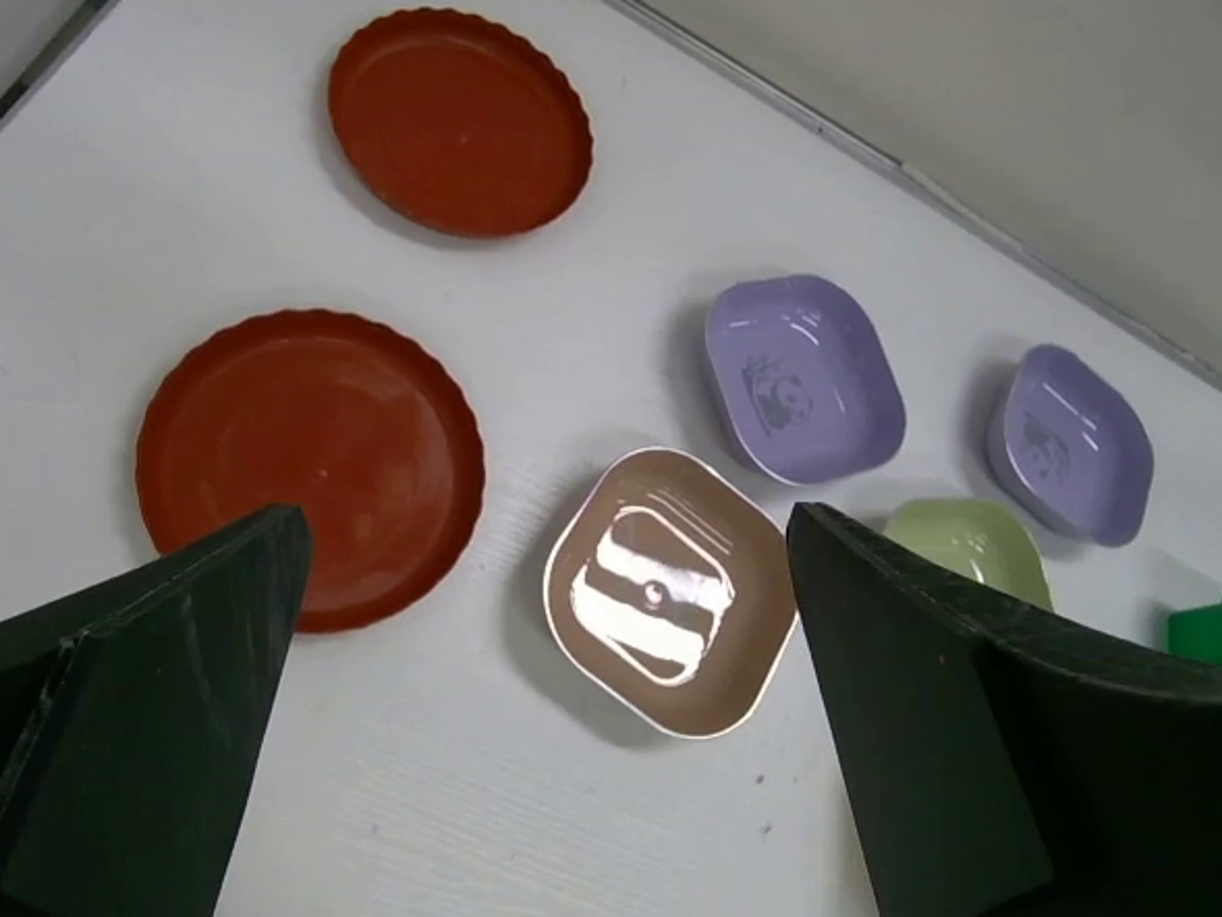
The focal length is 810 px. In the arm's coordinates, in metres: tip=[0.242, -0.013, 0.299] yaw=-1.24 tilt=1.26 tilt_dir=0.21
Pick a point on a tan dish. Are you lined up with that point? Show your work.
Tan dish: at (669, 600)
Going straight down, the gripper lands at: (362, 654)
Error right in the picture ≈ 0.175 m
Error up in the picture ≈ 0.035 m
Picture right, in the arm's axes = (cos(yaw), sin(yaw)) = (cos(-1.24), sin(-1.24)) = (0.325, -0.946)
Picture up, in the arm's axes = (-sin(yaw), cos(yaw)) = (0.946, 0.325)
Move = error right × picture right + error up × picture up = 0.175 × (0.325, -0.946) + 0.035 × (0.946, 0.325) = (0.090, -0.154) m
Target = tip + move = (0.242, -0.013) + (0.090, -0.154) = (0.332, -0.167) m
Length of the move = √(0.090² + (-0.154)²) = 0.178 m
Lined up (within 0.02 m)? 0.178 ≥ 0.02, so no
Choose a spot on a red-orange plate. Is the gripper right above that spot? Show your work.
Red-orange plate: at (461, 127)
Going straight down, the gripper lands at: (362, 654)
Error right in the picture ≈ 0.035 m
Error up in the picture ≈ 0.336 m
Picture right, in the arm's axes = (cos(yaw), sin(yaw)) = (cos(-1.24), sin(-1.24)) = (0.325, -0.946)
Picture up, in the arm's axes = (-sin(yaw), cos(yaw)) = (0.946, 0.325)
Move = error right × picture right + error up × picture up = 0.035 × (0.325, -0.946) + 0.336 × (0.946, 0.325) = (0.329, 0.076) m
Target = tip + move = (0.242, -0.013) + (0.329, 0.076) = (0.571, 0.063) m
Length of the move = √(0.329² + 0.076²) = 0.338 m
Lined up (within 0.02 m)? 0.338 ≥ 0.02, so no
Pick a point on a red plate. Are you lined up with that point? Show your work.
Red plate: at (314, 409)
Going straight down, the gripper lands at: (362, 654)
Error right in the picture ≈ -0.036 m
Error up in the picture ≈ 0.128 m
Picture right, in the arm's axes = (cos(yaw), sin(yaw)) = (cos(-1.24), sin(-1.24)) = (0.325, -0.946)
Picture up, in the arm's axes = (-sin(yaw), cos(yaw)) = (0.946, 0.325)
Move = error right × picture right + error up × picture up = -0.036 × (0.325, -0.946) + 0.128 × (0.946, 0.325) = (0.109, 0.076) m
Target = tip + move = (0.242, -0.013) + (0.109, 0.076) = (0.351, 0.063) m
Length of the move = √(0.109² + 0.076²) = 0.133 m
Lined up (within 0.02 m)? 0.133 ≥ 0.02, so no
